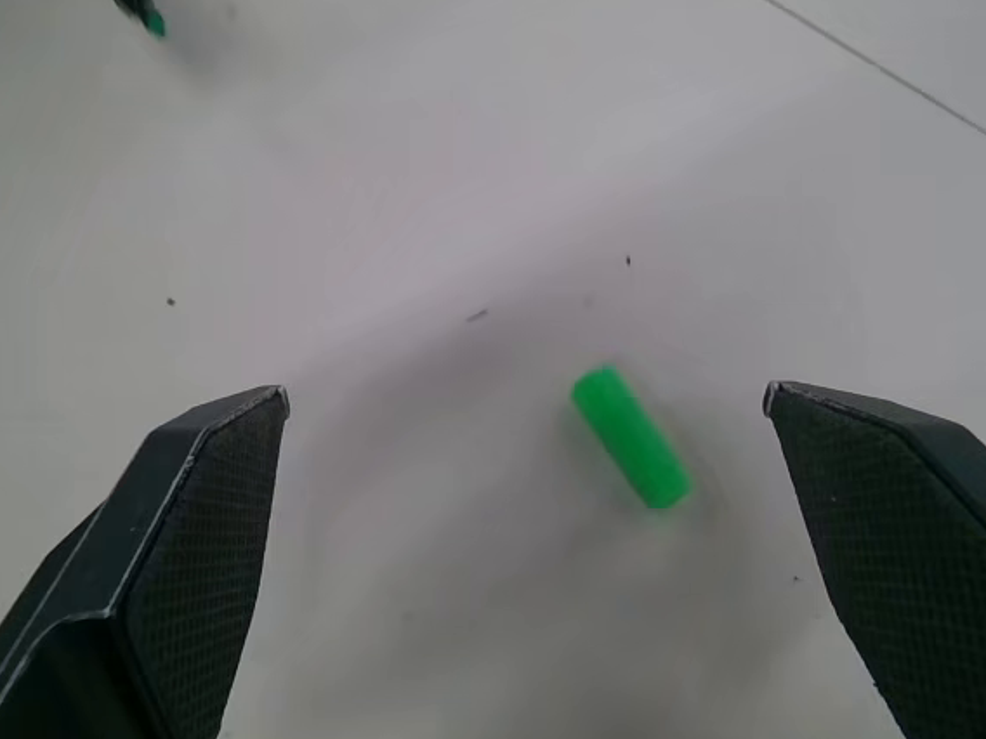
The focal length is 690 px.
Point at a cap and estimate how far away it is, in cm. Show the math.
Location: (632, 438)
Endpoints: (587, 375), (676, 501)
Span in the image = √((676 - 587)² + (501 - 375)²) = 154 px
True span ≈ 3.5 cm
Depth = focal length × true span / span in the image = 690 × 3.5 / 154 = 15.7 cm
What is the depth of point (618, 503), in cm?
14.8
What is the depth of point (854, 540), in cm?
8.1
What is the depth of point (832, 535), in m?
0.087
